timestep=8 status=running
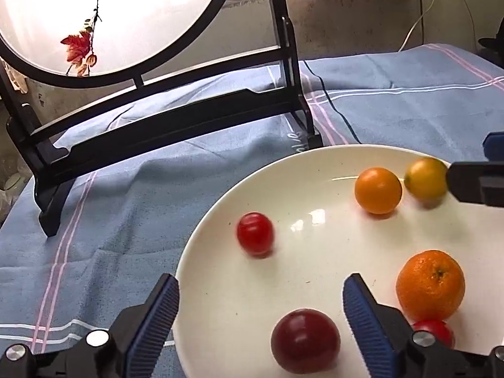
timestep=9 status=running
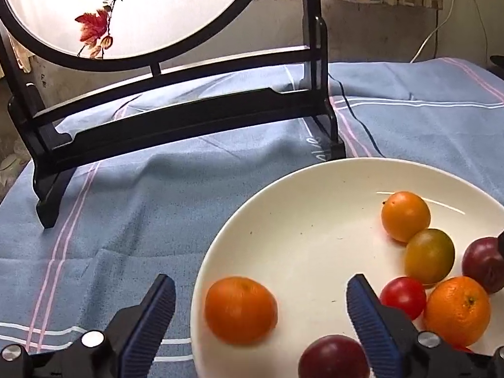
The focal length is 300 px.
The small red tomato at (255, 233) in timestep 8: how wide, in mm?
I'd estimate 27 millimeters.

